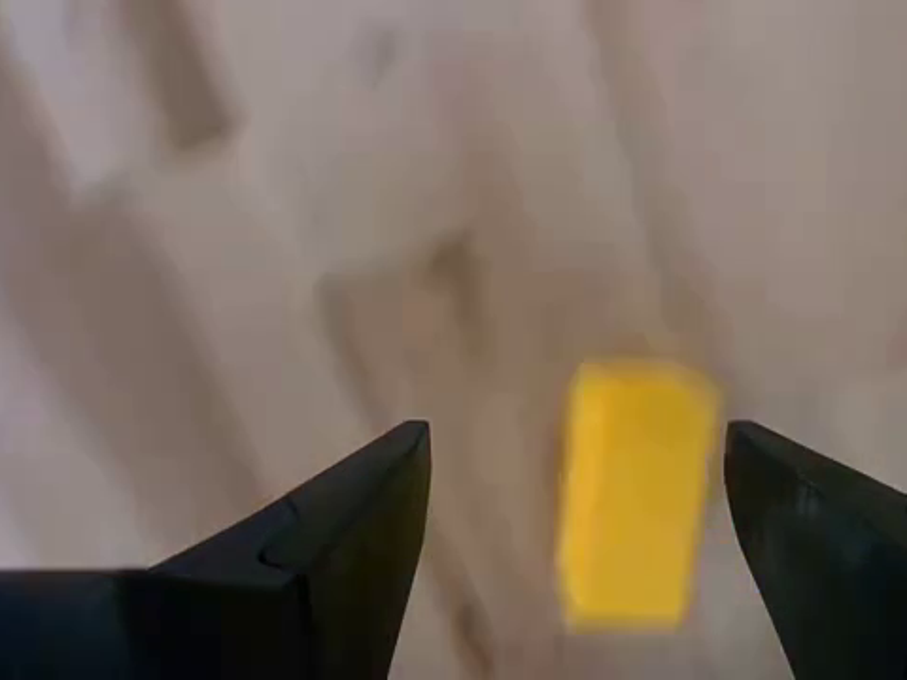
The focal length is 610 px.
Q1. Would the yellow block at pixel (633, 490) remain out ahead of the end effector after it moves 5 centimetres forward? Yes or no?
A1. no

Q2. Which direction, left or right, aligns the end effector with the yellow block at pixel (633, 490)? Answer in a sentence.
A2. The side of the gripper that the yellow block at pixel (633, 490) is on is the right.

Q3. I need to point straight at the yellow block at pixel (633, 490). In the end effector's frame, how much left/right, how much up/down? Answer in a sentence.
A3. The sideways and vertical offset from the gripper's axis to the yellow block at pixel (633, 490) is 1.5 centimetres right and 2.5 centimetres down.

